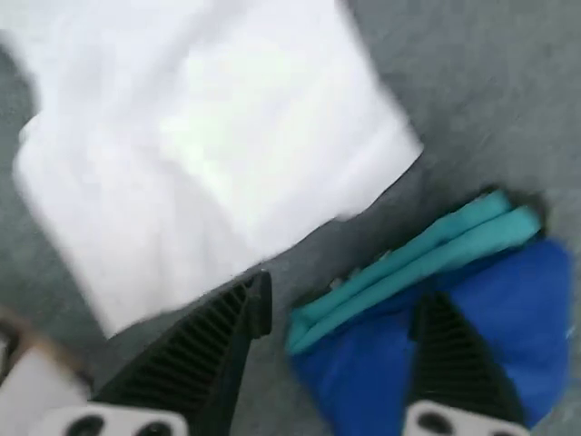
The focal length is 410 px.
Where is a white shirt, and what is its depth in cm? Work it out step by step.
Position in the image: (200, 154)
Edge pixels: (20, 191), (349, 17)
Span in pixels = √((349 - 20)² + (191 - 17)²) = 372 px
Actual span ≈ 20.6 cm
Distance from the camera = focal length · actual span / span in pixels = 410 · 20.6 / 372 = 22.7 cm
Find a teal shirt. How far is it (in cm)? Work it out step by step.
Position in the image: (418, 259)
Edge pixels: (288, 325), (529, 207)
Span in pixels = √((529 - 288)² + (325 - 207)²) = 268 px
Actual span ≈ 16.6 cm
Distance from the camera = focal length · actual span / span in pixels = 410 · 16.6 / 268 = 25.4 cm
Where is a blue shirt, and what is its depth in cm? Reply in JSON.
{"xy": [528, 327], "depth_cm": 25.9}
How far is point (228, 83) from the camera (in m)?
0.232
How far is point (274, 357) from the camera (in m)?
0.277
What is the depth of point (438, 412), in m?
0.074
